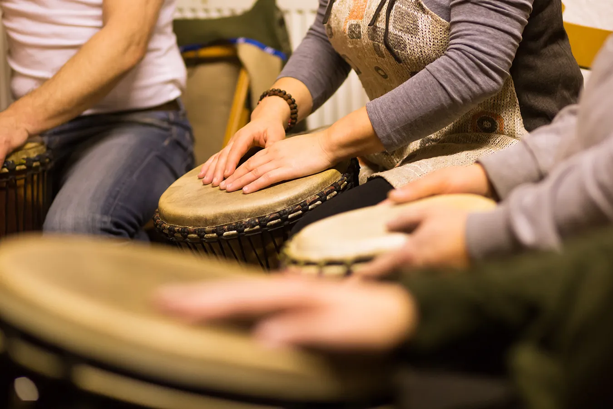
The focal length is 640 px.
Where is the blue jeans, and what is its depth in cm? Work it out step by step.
Pixel: (115, 170)
Edge pixels: (43, 224), (187, 121)
Apparent size = √((187 − 43)² + (224 − 121)²) = 177 px
Actual size ≈ 42.3 cm
Distance from the camera = focal length × actual size ÷ apparent size = 640 × 42.3 ÷ 177 = 152.9 cm
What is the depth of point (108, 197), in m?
1.410
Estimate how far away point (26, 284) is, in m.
0.622
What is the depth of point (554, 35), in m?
1.207
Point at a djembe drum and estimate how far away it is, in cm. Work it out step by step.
Pixel: (360, 235)
Edge pixels: (283, 261), (491, 200)
Apparent size = √((491 − 283)² + (261 − 200)²) = 217 px
Actual size ≈ 28.4 cm
Distance from the camera = focal length × actual size ÷ apparent size = 640 × 28.4 ÷ 217 = 83.8 cm
